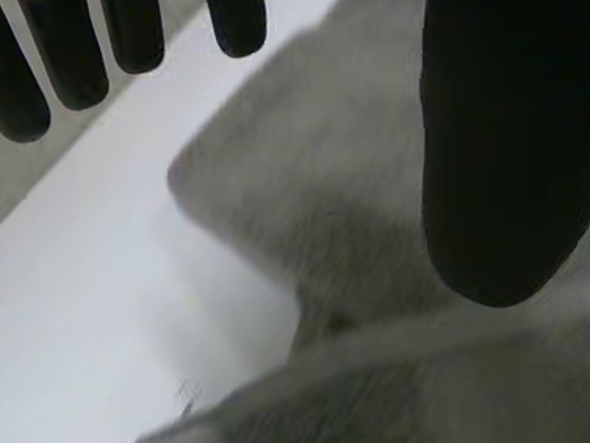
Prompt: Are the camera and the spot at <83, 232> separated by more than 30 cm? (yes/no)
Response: yes

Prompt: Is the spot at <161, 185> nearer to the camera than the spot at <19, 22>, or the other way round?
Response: the spot at <161, 185>

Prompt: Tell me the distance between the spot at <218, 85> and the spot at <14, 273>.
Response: roughly 24.0 cm

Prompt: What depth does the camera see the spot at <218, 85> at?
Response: roughly 52.5 cm

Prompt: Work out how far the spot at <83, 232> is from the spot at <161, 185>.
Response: roughly 8.1 cm

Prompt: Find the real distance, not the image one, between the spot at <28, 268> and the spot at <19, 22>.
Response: roughly 24.4 cm

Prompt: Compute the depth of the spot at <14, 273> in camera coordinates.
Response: roughly 50.9 cm

